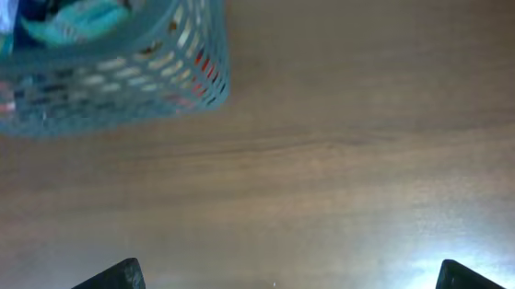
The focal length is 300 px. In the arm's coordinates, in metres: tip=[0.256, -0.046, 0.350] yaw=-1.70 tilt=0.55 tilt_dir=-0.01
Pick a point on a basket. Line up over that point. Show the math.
Basket: at (145, 74)
Where the gripper would land: (310, 215)
Error right in the image ≈ -0.152 m
Error up in the image ≈ 0.141 m
Image right, in the arm's axes = (cos(yaw), sin(yaw)) = (cos(-1.70), sin(-1.70)) = (-0.129, -0.992)
Image up, in the arm's axes = (-sin(yaw), cos(yaw)) = (0.992, -0.129)
Move = error right · image right + error up · image up = -0.152 · (-0.129, -0.992) + 0.141 · (0.992, -0.129) = (0.159, 0.133) m
New position = tip + move = (0.256, -0.046) + (0.159, 0.133) = (0.415, 0.087) m
Distance to move = √(0.159² + 0.133²) = 0.207 m
Lined up already (within 0.02 m)? 0.207 ≥ 0.02, so no
